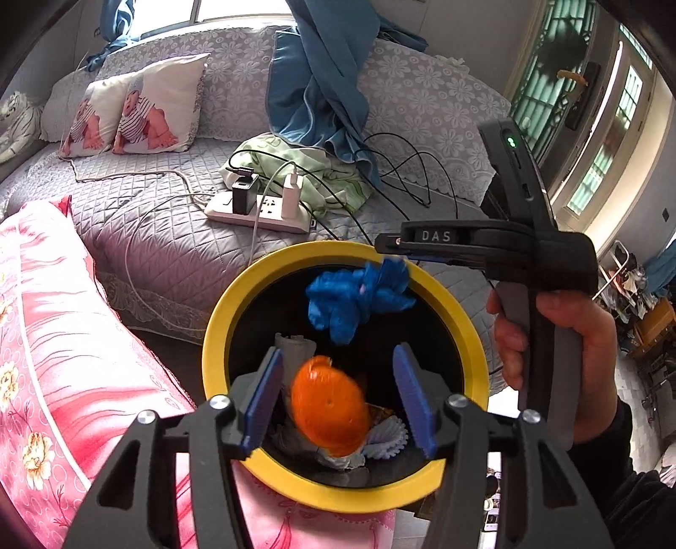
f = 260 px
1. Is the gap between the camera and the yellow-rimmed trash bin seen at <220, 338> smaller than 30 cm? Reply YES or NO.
YES
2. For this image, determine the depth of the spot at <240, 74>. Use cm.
62.3 cm
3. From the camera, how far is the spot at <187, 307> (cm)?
43.4 cm
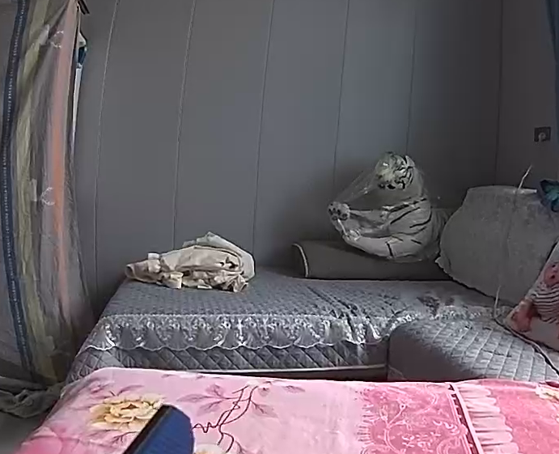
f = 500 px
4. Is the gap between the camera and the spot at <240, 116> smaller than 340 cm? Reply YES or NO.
YES
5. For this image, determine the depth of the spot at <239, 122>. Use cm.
243.8 cm
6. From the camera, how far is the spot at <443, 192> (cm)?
264.4 cm
